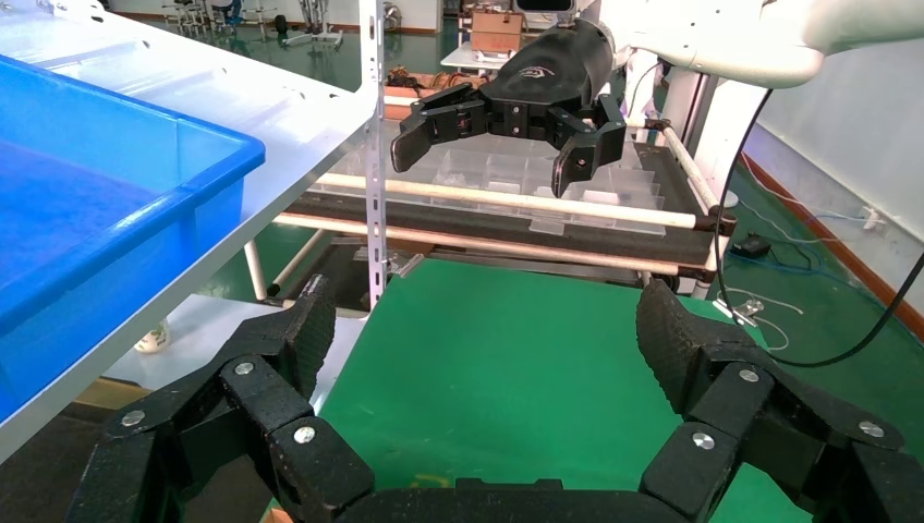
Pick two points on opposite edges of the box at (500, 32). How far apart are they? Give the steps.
Actual span ≈ 34.1 cm
Opposite edges: (472, 31), (521, 33)
Span in the image = √((521 - 472)² + (33 - 31)²) = 49 px
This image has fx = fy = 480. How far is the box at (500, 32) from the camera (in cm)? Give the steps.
Distance from the camera = focal length × actual span / span in the image = 480 × 34.1 / 49 = 334.0 cm
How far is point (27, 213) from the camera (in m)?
0.33
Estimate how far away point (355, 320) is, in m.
0.86
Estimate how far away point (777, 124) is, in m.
3.19
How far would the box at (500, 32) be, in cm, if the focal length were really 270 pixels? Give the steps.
Distance from the camera = focal length × actual span / span in the image = 270 × 34.1 / 49 = 187.9 cm
